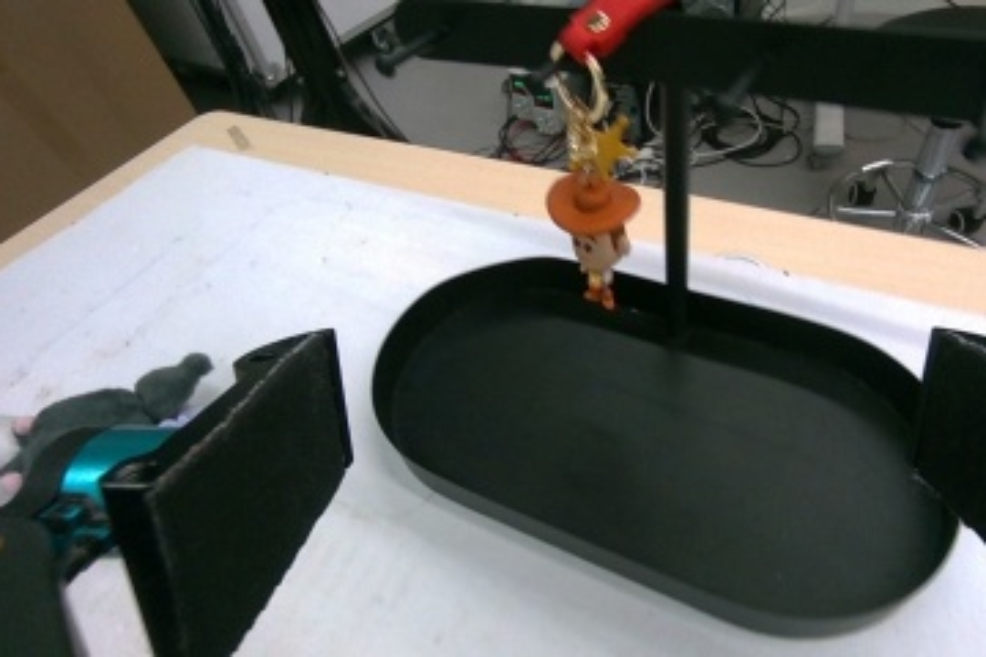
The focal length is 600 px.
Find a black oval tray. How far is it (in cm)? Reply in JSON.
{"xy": [694, 458], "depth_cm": 30.2}
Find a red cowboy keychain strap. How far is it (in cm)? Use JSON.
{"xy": [598, 28], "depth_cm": 20.3}
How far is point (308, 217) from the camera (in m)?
0.49
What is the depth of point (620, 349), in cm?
35.3
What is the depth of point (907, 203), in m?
1.10
